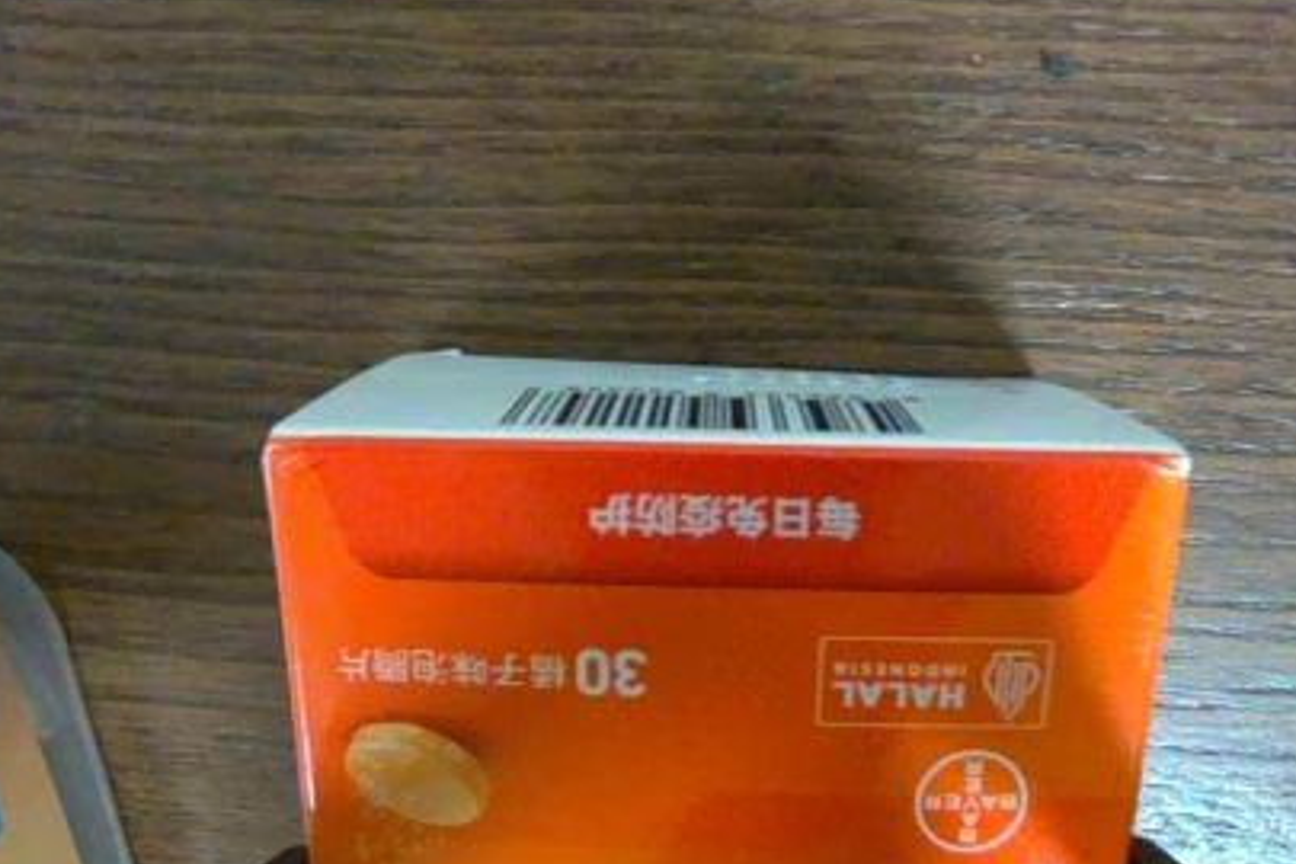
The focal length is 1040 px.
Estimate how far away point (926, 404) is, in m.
0.090
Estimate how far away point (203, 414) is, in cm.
11.4
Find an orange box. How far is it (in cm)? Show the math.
Pixel: (731, 689)
Endpoints: (296, 726), (1147, 726)
Size in the image = 1147 - 296 = 851 px
True size: about 6.5 cm
Depth = focal length * true size / size in the image = 1040 * 6.5 / 851 = 7.9 cm
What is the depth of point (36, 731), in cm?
11.5
